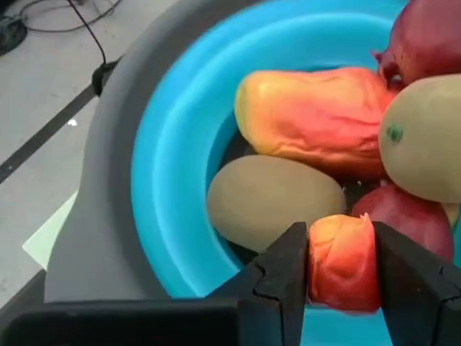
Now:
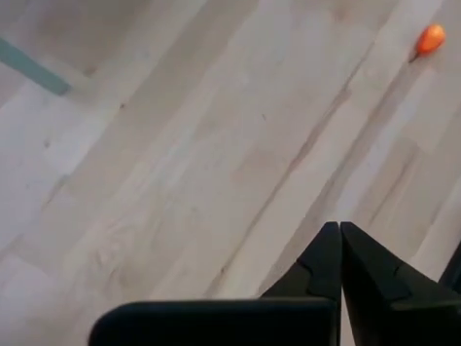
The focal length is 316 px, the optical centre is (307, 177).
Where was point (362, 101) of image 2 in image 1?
out of view
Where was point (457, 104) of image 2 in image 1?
out of view
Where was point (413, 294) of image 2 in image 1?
on the gripper
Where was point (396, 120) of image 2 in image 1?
out of view
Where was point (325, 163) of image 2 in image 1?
out of view
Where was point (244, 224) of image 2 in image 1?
out of view
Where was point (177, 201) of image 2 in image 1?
out of view
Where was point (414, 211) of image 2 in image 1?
out of view
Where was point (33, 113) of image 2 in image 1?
out of view
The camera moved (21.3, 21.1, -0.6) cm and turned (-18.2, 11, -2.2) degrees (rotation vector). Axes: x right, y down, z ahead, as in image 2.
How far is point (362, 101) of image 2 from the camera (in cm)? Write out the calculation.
In image 1: out of view, so can't triangulate
Depth by eye ≈ 38.8 cm
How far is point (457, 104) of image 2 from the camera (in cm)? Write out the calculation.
In image 1: out of view, so can't triangulate
Depth by eye ≈ 41.1 cm
